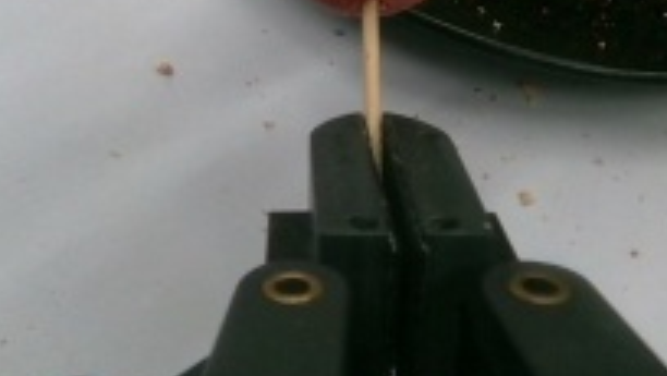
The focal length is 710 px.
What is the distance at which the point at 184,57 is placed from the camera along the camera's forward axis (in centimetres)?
18.7

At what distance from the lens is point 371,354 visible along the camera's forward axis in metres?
0.08

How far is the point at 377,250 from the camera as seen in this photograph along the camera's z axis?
0.259 ft

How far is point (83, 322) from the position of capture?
5.62 inches

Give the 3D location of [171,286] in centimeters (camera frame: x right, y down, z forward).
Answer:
(-3.4, 2.0, 15.0)

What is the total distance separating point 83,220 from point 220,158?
3.5cm

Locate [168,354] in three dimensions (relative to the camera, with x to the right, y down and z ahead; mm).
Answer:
(-33, 33, 141)

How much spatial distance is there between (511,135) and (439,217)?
0.11 metres

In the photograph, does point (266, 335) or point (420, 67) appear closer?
point (266, 335)

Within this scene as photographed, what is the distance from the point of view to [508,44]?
0.17m

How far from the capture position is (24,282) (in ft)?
0.48

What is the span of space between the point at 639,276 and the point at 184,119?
113 mm

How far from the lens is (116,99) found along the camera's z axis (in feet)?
0.58

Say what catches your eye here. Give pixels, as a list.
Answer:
- wooden skewer (367,60)

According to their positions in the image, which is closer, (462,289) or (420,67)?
(462,289)

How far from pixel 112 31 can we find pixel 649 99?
149 millimetres

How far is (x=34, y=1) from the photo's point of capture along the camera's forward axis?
0.19 m

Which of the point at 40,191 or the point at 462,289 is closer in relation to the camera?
the point at 462,289
